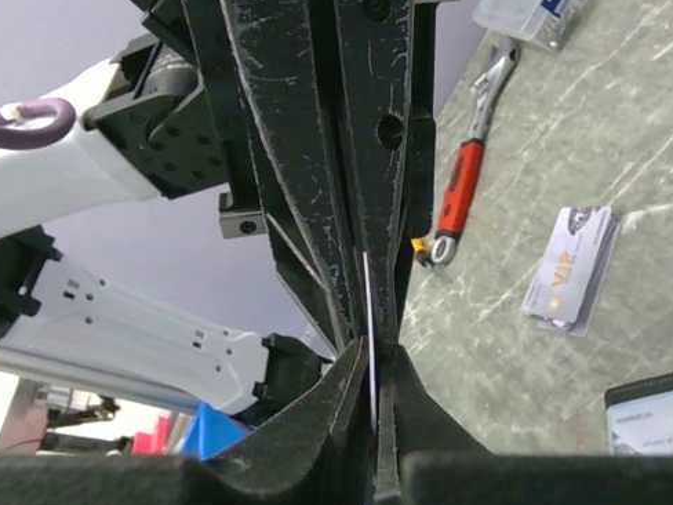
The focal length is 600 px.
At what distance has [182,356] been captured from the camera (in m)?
0.51

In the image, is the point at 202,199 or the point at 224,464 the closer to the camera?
the point at 224,464

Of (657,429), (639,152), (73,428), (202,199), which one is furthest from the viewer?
(73,428)

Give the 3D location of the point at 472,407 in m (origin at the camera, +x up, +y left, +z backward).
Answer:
(-0.128, -0.113, -0.481)

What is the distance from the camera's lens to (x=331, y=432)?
0.09 m

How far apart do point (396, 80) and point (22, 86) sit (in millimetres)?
646

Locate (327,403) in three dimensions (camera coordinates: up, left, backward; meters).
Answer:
(-0.025, 0.001, -0.100)

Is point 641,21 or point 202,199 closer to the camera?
point 641,21

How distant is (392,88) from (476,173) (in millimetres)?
459

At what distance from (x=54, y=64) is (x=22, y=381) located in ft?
1.93

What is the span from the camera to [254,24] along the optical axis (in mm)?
159

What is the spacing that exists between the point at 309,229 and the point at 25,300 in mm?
344

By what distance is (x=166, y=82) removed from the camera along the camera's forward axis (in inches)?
11.04

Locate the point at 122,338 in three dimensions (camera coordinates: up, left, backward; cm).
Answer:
(-6.8, 16.6, -48.3)

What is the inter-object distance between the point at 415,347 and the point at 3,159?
0.40 m

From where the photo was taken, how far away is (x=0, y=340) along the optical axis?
0.44m

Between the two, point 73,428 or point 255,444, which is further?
point 73,428

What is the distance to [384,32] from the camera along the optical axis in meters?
0.16

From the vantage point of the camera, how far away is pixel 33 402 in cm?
106.8

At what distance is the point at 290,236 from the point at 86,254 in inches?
26.23

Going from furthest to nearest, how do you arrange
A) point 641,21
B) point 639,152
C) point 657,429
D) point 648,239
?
point 641,21, point 639,152, point 648,239, point 657,429

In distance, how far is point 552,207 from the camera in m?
0.48

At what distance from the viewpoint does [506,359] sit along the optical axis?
46.2 cm
